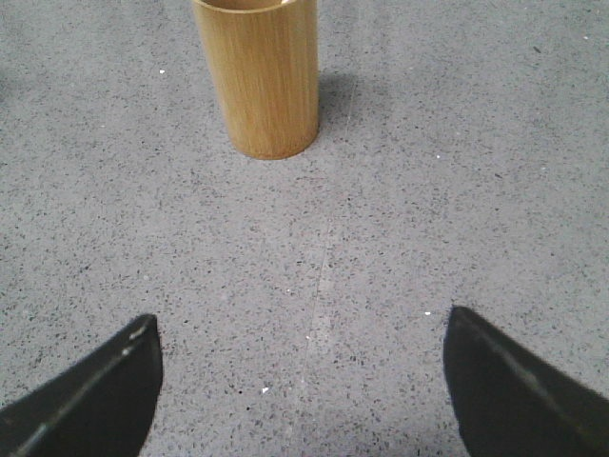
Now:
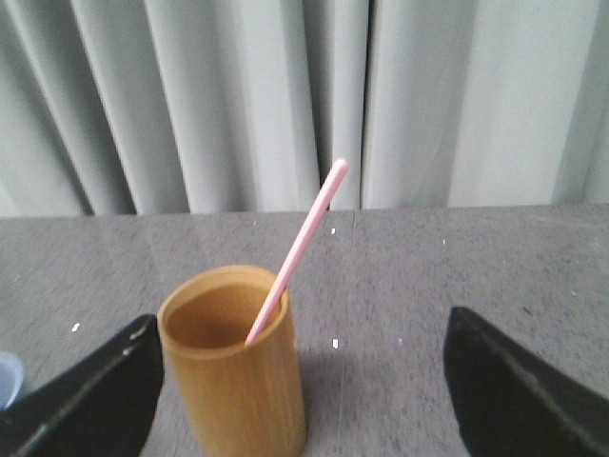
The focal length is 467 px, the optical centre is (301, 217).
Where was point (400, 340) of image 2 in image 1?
[410, 67]
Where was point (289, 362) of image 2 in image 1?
[311, 40]
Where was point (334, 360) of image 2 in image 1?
[346, 78]
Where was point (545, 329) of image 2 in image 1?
[549, 65]
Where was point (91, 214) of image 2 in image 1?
out of view
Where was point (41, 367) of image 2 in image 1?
[73, 69]
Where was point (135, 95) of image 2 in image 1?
out of view
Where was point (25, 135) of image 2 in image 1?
out of view
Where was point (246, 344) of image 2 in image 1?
[275, 4]
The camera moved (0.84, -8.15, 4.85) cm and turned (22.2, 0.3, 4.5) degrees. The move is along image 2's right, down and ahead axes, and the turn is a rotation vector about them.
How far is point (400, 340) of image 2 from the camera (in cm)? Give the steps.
Same point in image 1: (410, 67)
Lens distortion: small
Corrected for the turn = (410, 67) rotated by (-22.2, -0.3, -4.5) degrees = (398, 245)
Parallax in y = 245 − 340 = -95 px
Pixels from centre = 245 − 217 = 28 px
Depth = (focal length × move down − pixels from centre × move ahead) ÷ parallax = (467 × (-8.15) − 28 × 4.85) ÷ (-95) = (-3806.05 − 135.8) ÷ (-95) = -3941.85 ÷ (-95) = 41.5 cm
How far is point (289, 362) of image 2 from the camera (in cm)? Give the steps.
Same point in image 1: (311, 40)
Lens distortion: small
Corrected for the turn = (311, 40) rotated by (-22.2, -0.3, -4.5) degrees = (302, 228)
Parallax in y = 228 − 362 = -134 px
Pixels from centre = 228 − 217 = 11 px
Depth = (focal length × move down − pixels from centre × move ahead) ÷ parallax = (467 × (-8.15) − 11 × 4.85) ÷ (-134) = (-3806.05 − 53.35) ÷ (-134) = -3859.4 ÷ (-134) = 28.8 cm
